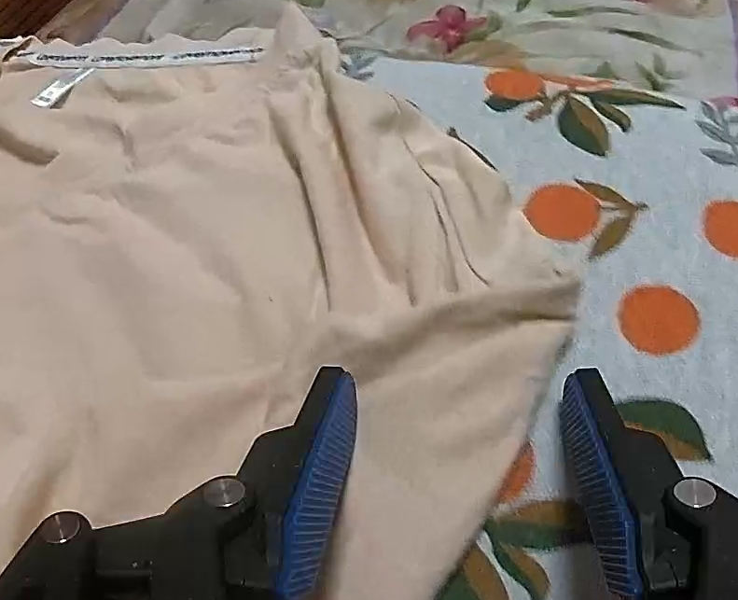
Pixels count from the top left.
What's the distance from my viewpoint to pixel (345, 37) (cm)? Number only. 66.3
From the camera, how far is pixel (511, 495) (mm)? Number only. 106
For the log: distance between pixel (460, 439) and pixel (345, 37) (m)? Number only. 0.655
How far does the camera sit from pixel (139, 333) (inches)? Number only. 5.4
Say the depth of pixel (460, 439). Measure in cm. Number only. 11.1
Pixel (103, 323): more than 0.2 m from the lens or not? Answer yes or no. No.
